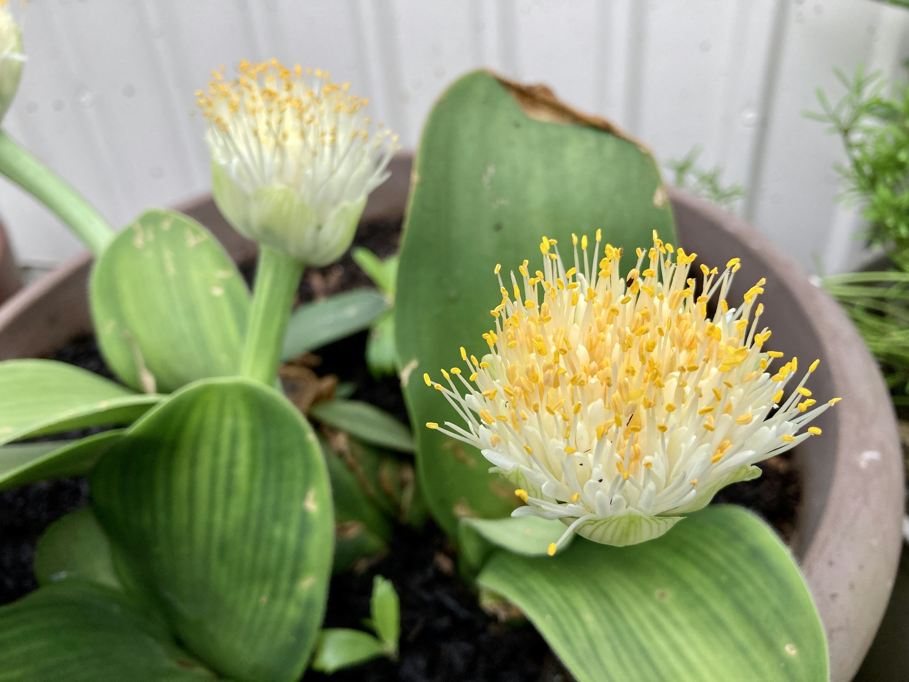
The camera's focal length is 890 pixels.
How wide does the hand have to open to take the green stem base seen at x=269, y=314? 1.0 centimeters
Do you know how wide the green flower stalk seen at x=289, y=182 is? 4.1 centimeters
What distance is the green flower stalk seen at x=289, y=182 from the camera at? 21.1 centimeters
